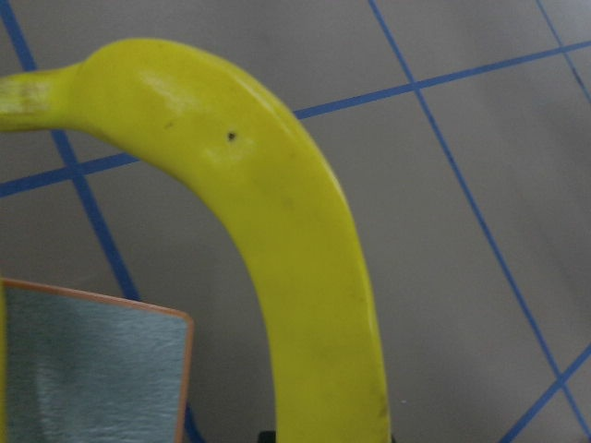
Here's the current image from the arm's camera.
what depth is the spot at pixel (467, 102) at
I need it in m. 0.612m.
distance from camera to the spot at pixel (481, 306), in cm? Roughly 52.6cm.
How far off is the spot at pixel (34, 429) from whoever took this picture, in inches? Maybe 9.3in.
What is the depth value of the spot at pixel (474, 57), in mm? The depth is 648mm.
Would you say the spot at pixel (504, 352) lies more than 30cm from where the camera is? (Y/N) Y
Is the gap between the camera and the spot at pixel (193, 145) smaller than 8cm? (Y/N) N
